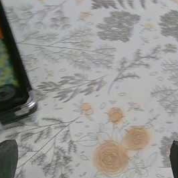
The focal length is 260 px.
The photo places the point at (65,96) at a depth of 34 cm.
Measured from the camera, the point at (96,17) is 40 cm away.
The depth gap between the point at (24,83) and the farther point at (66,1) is 11 cm.
